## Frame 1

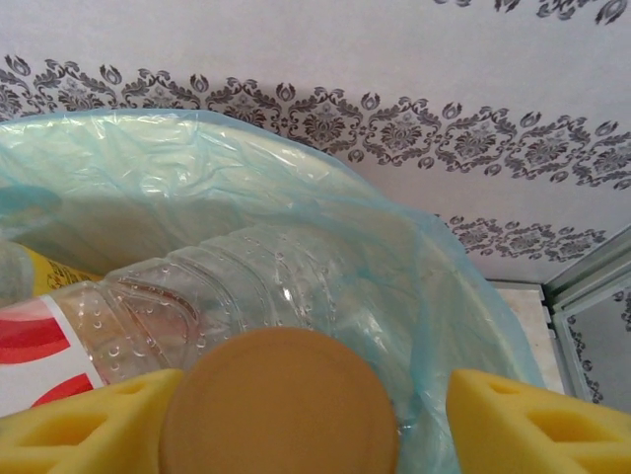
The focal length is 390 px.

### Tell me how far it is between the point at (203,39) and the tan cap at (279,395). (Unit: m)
About 0.230 metres

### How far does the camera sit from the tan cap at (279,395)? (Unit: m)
About 0.081 metres

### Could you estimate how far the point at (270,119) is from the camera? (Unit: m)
About 0.290 metres

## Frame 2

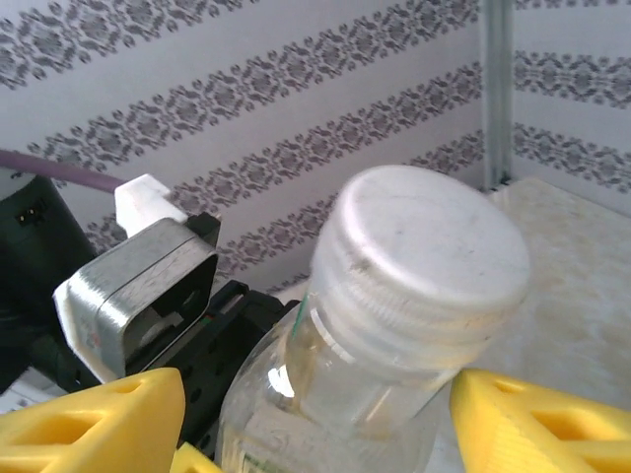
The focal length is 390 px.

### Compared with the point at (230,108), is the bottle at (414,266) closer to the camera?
Yes

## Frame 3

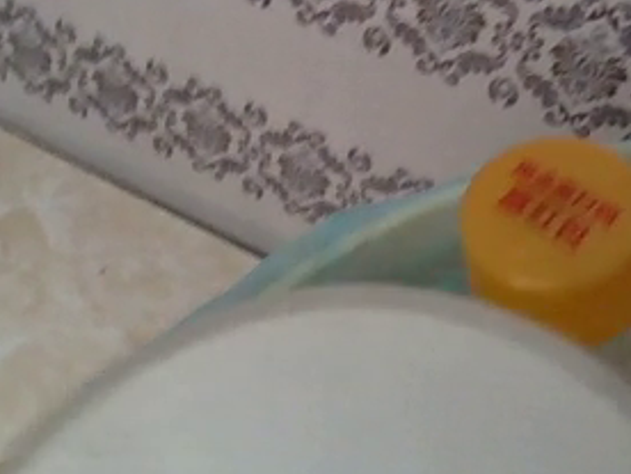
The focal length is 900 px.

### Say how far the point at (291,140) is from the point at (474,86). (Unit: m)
About 0.118 metres

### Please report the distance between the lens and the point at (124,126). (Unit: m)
About 0.527 metres

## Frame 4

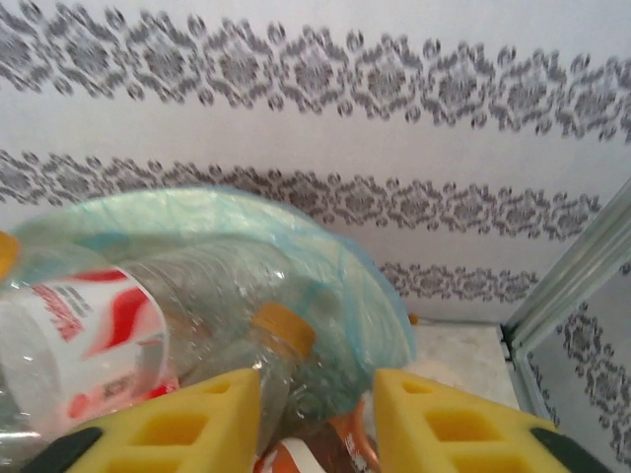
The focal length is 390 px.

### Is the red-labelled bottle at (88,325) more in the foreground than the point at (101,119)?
Yes

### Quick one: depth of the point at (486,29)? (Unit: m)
About 0.286 metres

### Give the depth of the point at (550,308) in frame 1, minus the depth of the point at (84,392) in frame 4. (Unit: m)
0.332 metres

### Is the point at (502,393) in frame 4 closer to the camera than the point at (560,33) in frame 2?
Yes

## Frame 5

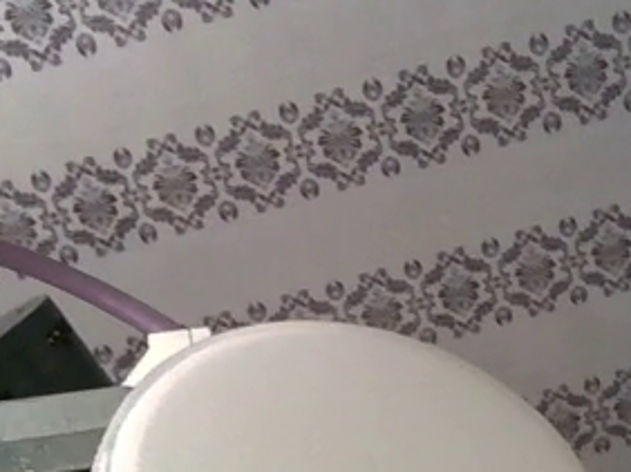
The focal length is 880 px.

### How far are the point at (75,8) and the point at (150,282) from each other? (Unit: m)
About 0.194 metres

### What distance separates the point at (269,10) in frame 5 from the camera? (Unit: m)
About 0.599 metres

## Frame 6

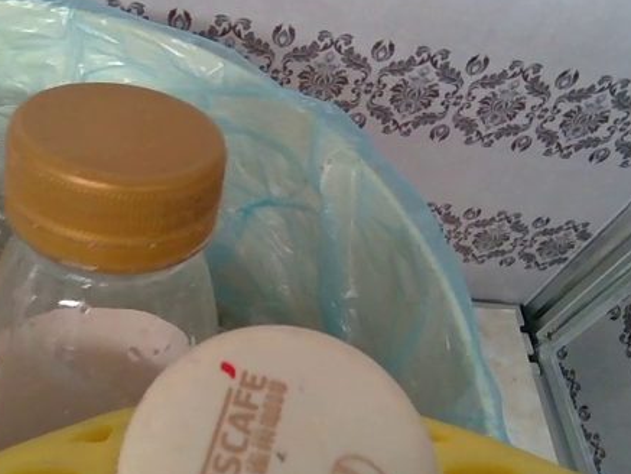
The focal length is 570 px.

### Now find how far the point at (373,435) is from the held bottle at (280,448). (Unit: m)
About 0.011 metres

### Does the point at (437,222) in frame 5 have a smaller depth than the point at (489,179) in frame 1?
No

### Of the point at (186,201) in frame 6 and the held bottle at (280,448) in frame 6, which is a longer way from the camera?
The point at (186,201) in frame 6

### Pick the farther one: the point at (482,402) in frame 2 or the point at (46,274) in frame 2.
The point at (46,274) in frame 2

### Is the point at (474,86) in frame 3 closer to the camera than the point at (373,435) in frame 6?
No

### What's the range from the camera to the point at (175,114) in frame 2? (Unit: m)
About 0.565 metres

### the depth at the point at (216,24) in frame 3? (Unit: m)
About 0.430 metres

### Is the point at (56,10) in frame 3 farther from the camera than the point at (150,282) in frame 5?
No

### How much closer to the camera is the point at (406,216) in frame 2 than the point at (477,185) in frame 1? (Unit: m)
0.271 metres

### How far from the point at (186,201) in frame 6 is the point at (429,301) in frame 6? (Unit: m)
About 0.082 metres

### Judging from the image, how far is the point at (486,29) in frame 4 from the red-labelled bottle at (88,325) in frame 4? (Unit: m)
About 0.320 metres

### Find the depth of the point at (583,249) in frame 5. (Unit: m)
About 0.666 metres

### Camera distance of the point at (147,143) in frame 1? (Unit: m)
About 0.159 metres

